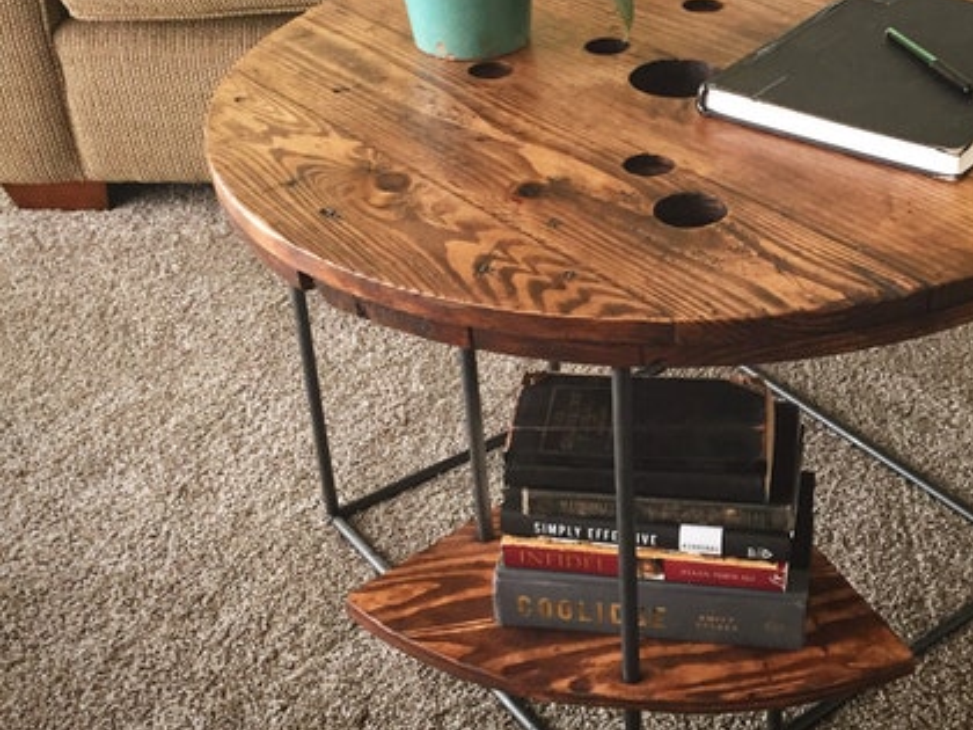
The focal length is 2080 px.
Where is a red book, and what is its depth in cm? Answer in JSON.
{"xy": [645, 564], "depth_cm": 165.8}
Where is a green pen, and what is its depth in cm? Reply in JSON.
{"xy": [932, 61], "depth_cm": 168.8}
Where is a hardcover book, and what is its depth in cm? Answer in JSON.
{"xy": [906, 77], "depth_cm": 167.7}
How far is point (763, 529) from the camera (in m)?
1.637
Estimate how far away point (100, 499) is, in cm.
203.5
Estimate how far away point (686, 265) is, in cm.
148.9
